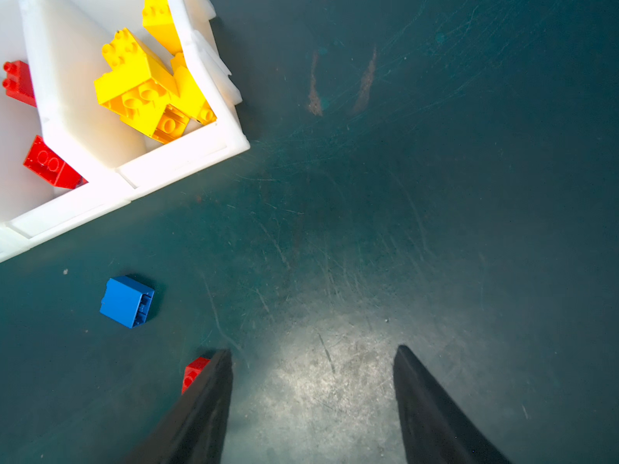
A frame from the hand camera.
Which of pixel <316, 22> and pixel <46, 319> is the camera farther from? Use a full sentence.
Between pixel <316, 22> and pixel <46, 319>, the more distant from the lens is pixel <46, 319>.
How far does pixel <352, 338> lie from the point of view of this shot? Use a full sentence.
The depth of pixel <352, 338> is 218 mm.
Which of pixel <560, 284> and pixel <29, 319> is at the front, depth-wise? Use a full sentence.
Depth-wise, of pixel <560, 284> and pixel <29, 319>, the nearer is pixel <560, 284>.
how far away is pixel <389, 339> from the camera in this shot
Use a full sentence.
Measured from the camera, pixel <389, 339> is 213 mm away.
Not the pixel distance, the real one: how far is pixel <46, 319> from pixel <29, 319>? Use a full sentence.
Measured point to point, pixel <46, 319> and pixel <29, 319> are 23 mm apart.
